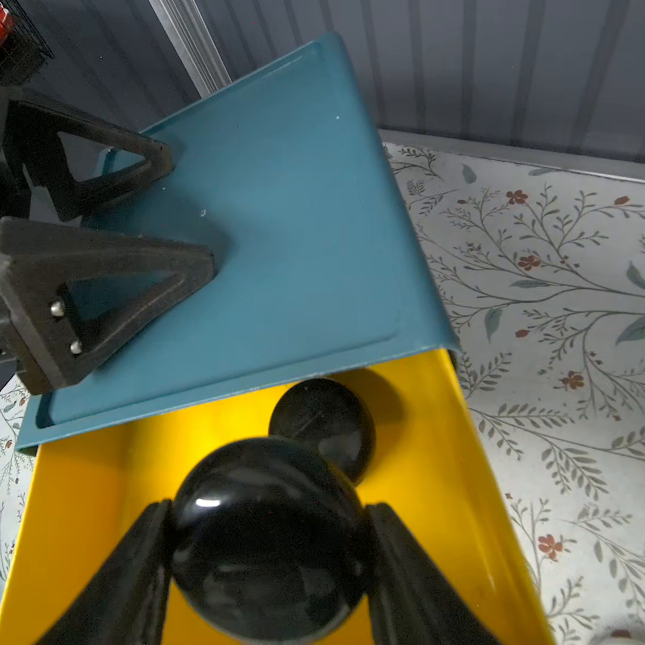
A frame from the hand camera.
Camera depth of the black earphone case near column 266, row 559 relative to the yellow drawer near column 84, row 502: closer.
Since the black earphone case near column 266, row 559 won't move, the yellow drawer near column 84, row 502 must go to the right in the image to meet it.
